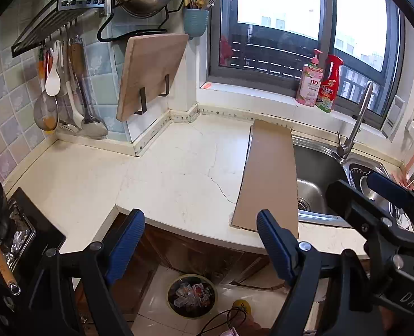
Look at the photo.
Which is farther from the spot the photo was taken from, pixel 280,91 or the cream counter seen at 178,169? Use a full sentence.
Of pixel 280,91 and the cream counter seen at 178,169, the one farther from the camera is pixel 280,91.
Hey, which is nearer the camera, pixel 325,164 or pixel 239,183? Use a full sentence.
Pixel 325,164 and pixel 239,183 differ in depth, and the closer of them is pixel 239,183.
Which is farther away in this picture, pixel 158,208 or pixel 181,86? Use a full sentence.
Given pixel 158,208 and pixel 181,86, the farther one from the lens is pixel 181,86.
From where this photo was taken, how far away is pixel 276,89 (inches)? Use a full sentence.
The z-distance from the camera to pixel 276,89 is 29.4 inches.
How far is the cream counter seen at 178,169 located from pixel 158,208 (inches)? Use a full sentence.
A string stretched from the cream counter seen at 178,169 to pixel 158,208 would measure 6.0 inches.
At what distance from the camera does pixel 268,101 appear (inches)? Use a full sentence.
Measured from the camera, pixel 268,101 is 26.7 inches away.
